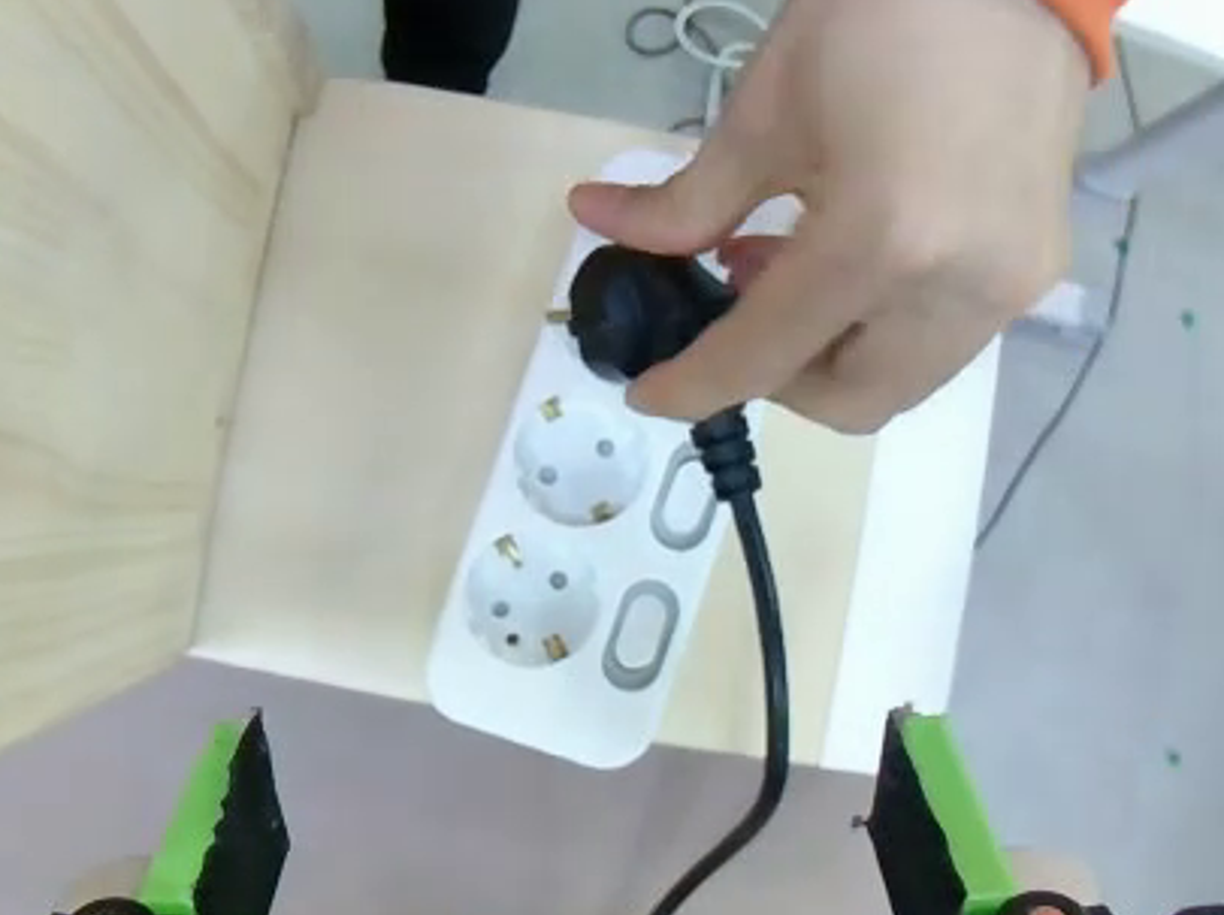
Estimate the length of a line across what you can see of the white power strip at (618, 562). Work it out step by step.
Physical size ~ 6.7 cm
Endpoints: (477, 514), (703, 591)
Size in the image = sqrt((703 - 477)**2 + (591 - 514)**2) = 239 px
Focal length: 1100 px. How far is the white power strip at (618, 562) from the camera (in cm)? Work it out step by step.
Depth = focal length * physical size / size in the image = 1100 * 6.7 / 239 = 30.8 cm
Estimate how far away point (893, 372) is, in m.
0.209
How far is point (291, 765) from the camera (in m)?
0.388
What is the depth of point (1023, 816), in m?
1.295
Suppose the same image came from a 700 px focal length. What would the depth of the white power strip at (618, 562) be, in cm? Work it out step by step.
Depth = focal length * physical size / size in the image = 700 * 6.7 / 239 = 19.6 cm
